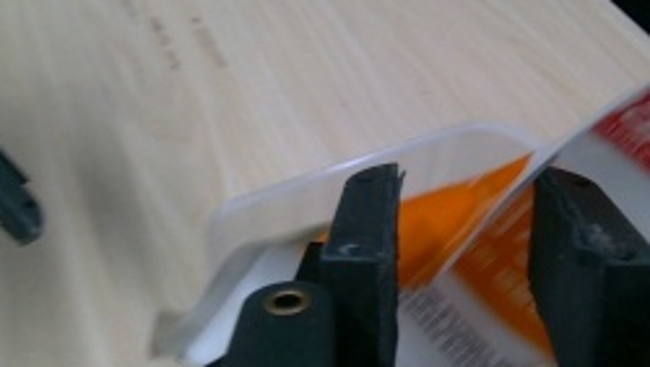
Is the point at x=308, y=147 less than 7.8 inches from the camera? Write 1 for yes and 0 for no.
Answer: 0
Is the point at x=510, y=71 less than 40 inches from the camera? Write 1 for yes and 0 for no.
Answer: 1
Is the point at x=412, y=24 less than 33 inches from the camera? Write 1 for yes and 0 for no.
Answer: 1
